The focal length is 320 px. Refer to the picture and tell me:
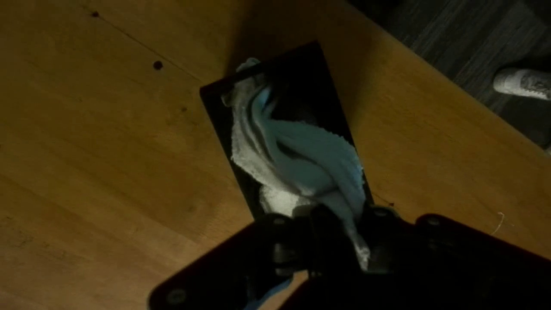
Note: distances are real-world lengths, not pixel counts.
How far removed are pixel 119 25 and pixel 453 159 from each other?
369mm

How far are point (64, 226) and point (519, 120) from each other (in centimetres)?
134.5

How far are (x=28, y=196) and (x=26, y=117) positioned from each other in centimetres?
8.2

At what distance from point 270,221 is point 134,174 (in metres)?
0.257

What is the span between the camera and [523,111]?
1.107 m

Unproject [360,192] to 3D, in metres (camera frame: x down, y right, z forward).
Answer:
(0.016, 0.039, 0.146)

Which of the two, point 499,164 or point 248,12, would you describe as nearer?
point 248,12

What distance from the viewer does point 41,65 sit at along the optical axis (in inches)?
11.81

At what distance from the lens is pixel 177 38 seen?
305 millimetres

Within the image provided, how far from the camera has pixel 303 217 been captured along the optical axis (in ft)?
0.433

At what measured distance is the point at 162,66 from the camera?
308mm

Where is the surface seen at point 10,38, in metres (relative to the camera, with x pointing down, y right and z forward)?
(-0.110, -0.247, 0.294)

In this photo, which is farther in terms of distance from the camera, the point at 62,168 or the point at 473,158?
the point at 473,158

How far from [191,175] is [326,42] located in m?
0.195

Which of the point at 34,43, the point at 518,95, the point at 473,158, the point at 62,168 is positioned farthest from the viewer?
the point at 518,95

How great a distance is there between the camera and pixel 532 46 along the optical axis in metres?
1.059

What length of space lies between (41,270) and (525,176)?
0.547 metres

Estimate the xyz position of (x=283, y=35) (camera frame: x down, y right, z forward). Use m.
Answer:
(-0.119, 0.007, 0.311)

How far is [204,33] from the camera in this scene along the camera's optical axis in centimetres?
30.5

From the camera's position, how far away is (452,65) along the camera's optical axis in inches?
41.72

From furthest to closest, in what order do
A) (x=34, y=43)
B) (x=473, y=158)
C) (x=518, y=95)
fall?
1. (x=518, y=95)
2. (x=473, y=158)
3. (x=34, y=43)

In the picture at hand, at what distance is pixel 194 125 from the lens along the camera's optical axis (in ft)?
1.057

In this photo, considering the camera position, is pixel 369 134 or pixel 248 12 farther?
pixel 369 134
